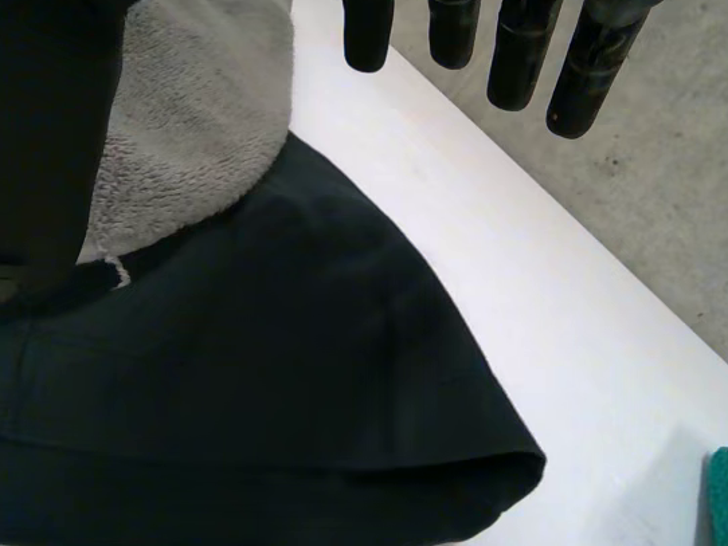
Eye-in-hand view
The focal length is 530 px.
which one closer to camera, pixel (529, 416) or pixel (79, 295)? Pixel (79, 295).
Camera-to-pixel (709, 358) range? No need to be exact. 57 centimetres.
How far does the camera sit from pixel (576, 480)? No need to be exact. 30 centimetres.
